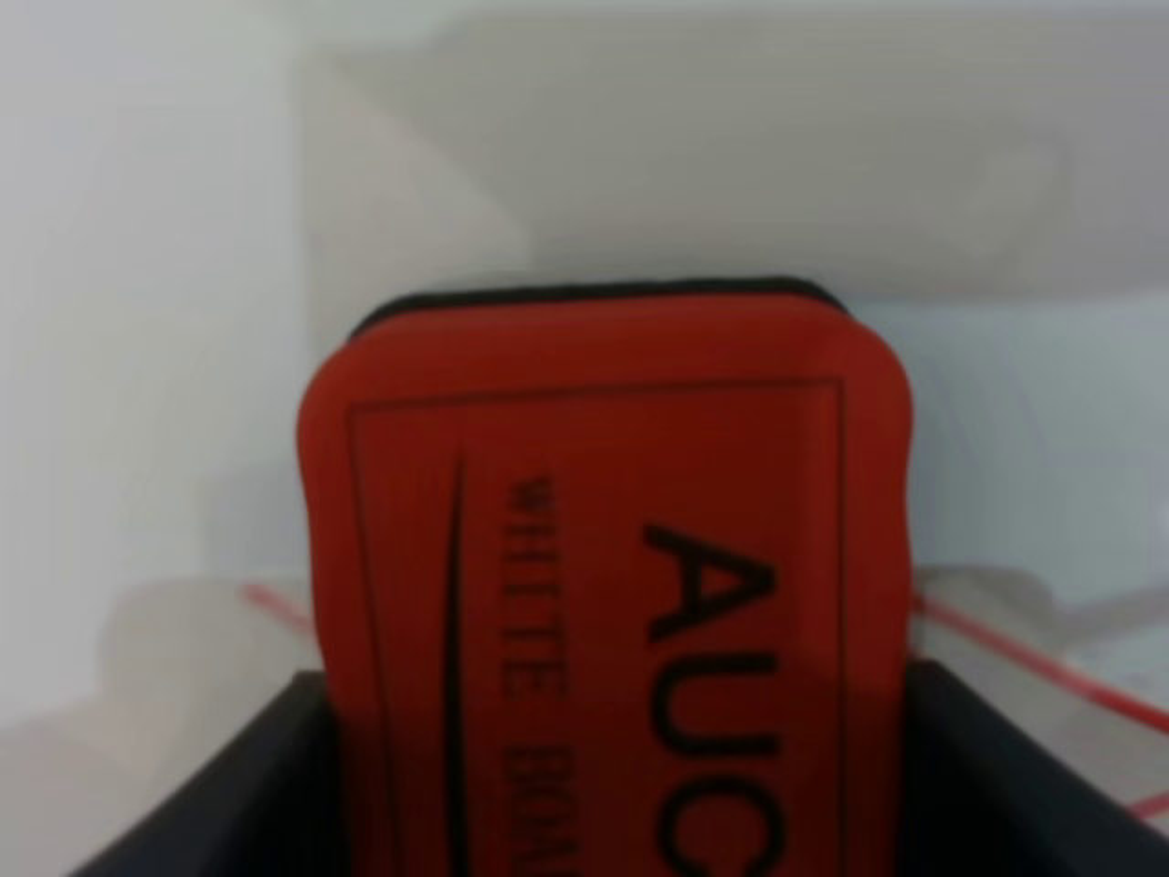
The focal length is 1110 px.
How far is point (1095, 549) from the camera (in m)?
0.131
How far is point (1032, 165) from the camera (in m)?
0.117
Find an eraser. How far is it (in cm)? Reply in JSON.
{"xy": [603, 605], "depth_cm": 9.2}
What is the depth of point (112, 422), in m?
0.126
